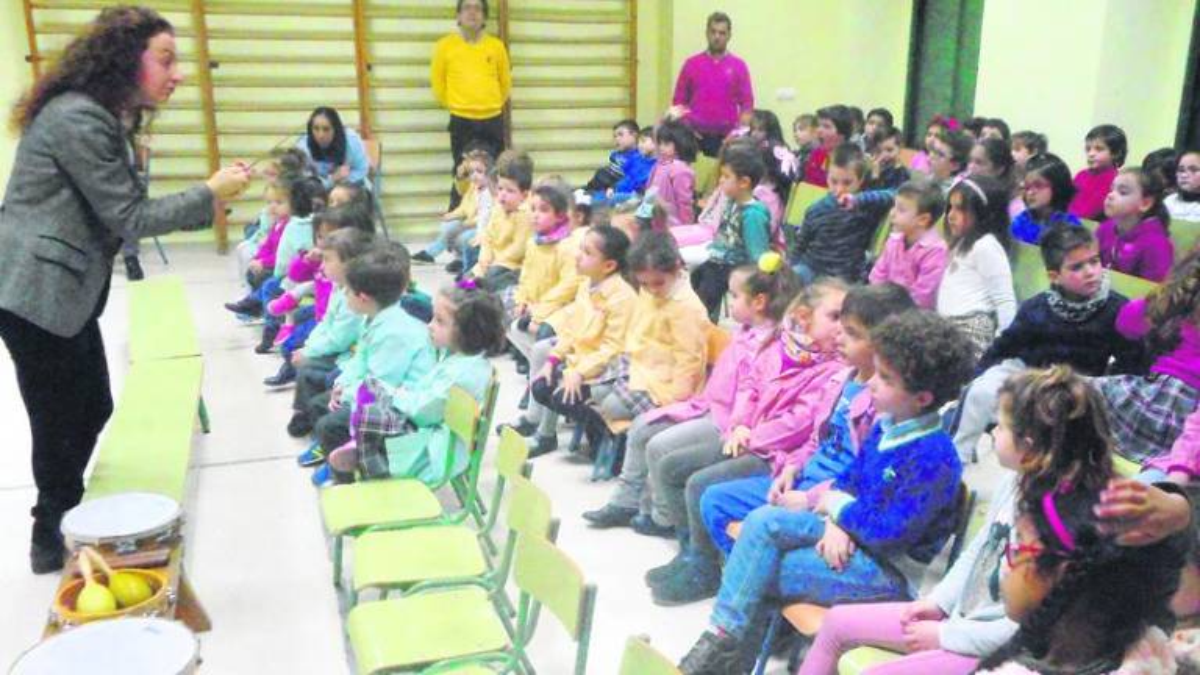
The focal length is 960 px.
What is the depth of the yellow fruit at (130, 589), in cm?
206.2
